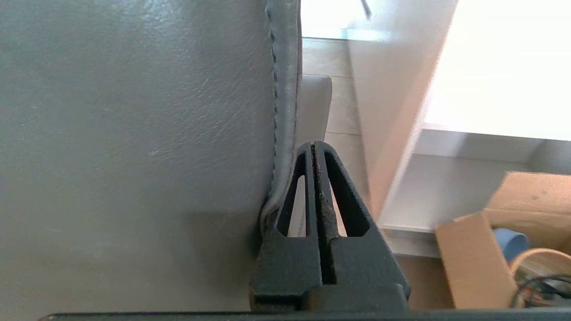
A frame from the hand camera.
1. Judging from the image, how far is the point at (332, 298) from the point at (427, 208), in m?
About 0.684 meters.
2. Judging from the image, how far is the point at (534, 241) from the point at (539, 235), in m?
About 0.021 meters.
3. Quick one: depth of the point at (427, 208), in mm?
About 664 millimeters.
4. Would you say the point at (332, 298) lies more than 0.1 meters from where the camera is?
Nope.
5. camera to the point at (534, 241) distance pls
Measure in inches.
About 24.4 inches.
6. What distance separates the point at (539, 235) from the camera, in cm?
About 60.7 centimeters.
